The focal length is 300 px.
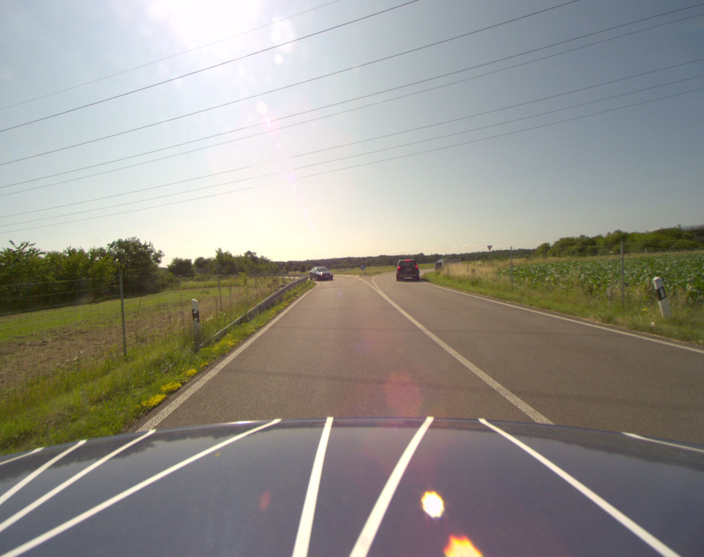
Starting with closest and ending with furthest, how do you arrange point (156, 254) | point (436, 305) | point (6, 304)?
point (436, 305)
point (6, 304)
point (156, 254)

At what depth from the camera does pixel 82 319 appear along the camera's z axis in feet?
59.0

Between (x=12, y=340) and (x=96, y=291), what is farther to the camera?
(x=96, y=291)

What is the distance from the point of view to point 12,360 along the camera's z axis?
9.80 m

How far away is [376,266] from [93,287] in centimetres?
3398

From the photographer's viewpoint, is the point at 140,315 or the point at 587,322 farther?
the point at 140,315

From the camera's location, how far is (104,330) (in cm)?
1427

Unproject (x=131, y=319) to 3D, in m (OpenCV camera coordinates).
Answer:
(-13.33, 2.46, 17.01)

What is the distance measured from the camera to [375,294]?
15742 millimetres

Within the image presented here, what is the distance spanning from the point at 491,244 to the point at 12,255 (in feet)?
177

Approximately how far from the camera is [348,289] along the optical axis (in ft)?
66.0

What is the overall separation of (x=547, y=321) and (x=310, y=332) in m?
6.19

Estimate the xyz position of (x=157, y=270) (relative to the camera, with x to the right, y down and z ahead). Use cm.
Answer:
(-2997, -118, 4329)

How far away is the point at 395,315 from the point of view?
9717mm

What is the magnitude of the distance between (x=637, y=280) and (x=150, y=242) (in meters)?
46.1

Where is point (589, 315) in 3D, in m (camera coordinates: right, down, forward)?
(6.55, 1.01, 8.76)

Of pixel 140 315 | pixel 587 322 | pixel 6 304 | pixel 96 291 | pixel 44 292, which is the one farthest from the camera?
pixel 96 291

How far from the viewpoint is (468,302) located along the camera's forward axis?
12.1 meters

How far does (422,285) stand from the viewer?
20.4 m

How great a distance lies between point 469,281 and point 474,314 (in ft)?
27.6

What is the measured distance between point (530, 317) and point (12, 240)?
37.6 meters

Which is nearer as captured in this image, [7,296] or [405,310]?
[405,310]

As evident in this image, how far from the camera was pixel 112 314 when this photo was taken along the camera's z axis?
1936 centimetres
